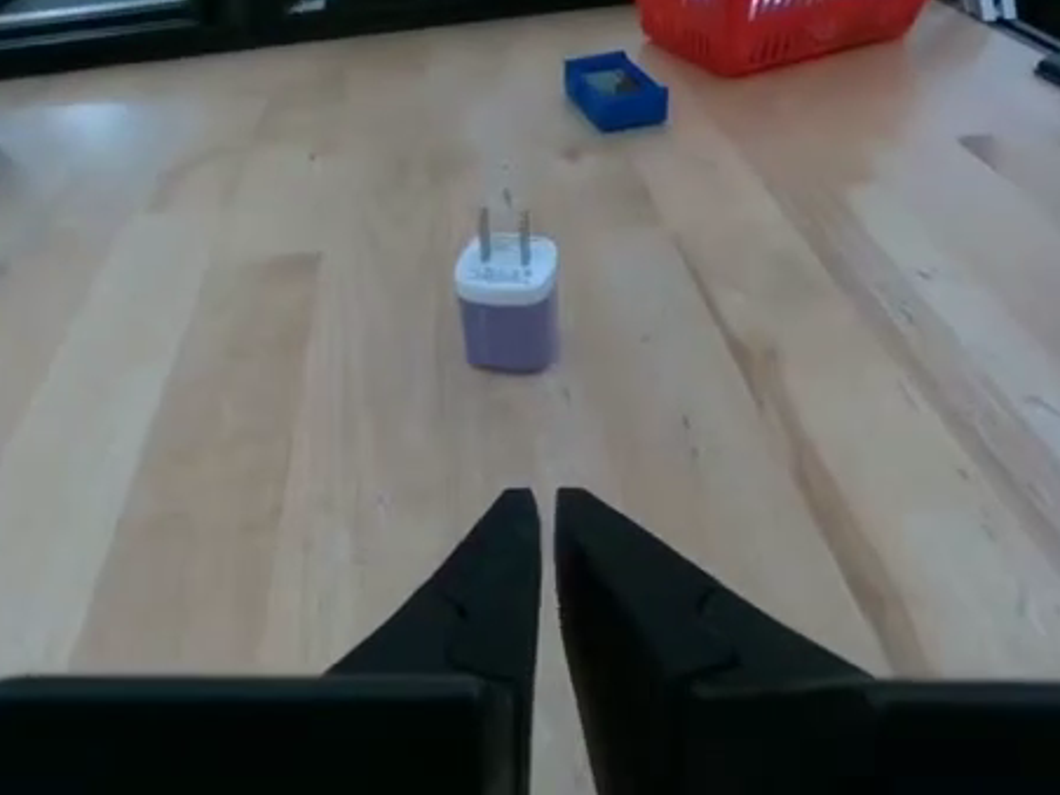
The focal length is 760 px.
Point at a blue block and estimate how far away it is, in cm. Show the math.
Location: (615, 92)
Edges: (571, 98), (660, 84)
Size in the image = sqrt((660 - 571)**2 + (98 - 84)**2) = 90 px
Actual size ~ 4.7 cm
Depth = focal length * actual size / size in the image = 760 * 4.7 / 90 = 39.7 cm
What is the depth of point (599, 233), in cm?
30.4
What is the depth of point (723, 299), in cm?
26.4
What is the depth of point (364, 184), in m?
0.356
